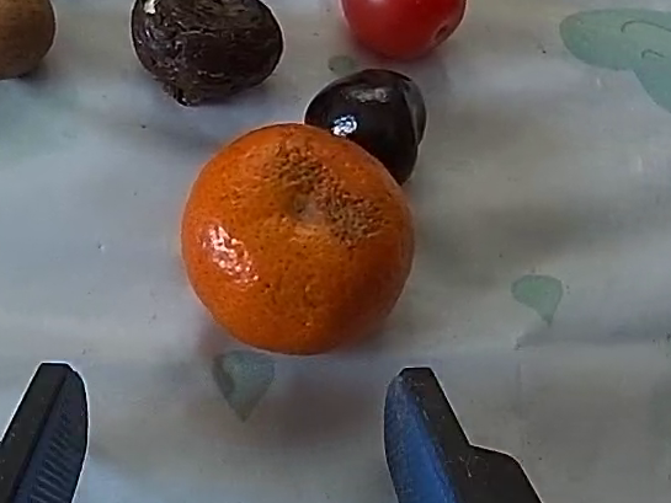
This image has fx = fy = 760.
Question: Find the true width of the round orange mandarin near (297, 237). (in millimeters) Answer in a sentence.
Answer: From the image, the width of the round orange mandarin near (297, 237) is estimated at 41 mm.

